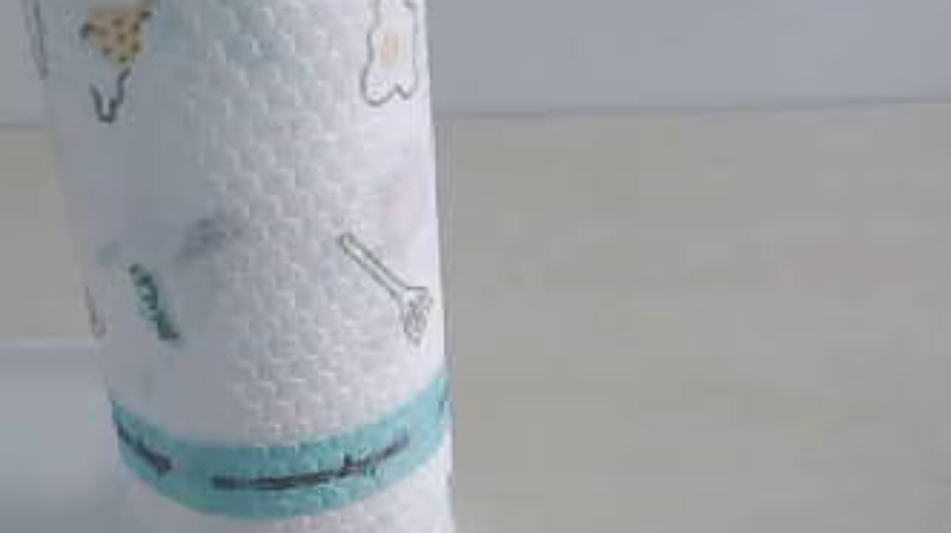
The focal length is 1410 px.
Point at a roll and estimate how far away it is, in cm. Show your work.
Position in the image: (250, 239)
Edge pixels: (85, 255), (440, 234)
Span in pixels = √((440 - 85)² + (255 - 234)²) = 356 px
Actual span ≈ 7.8 cm
Depth = focal length × actual span / span in pixels = 1410 × 7.8 / 356 = 30.9 cm
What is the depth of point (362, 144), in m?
0.296
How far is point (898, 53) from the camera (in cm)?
67.1
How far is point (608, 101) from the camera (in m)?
0.683
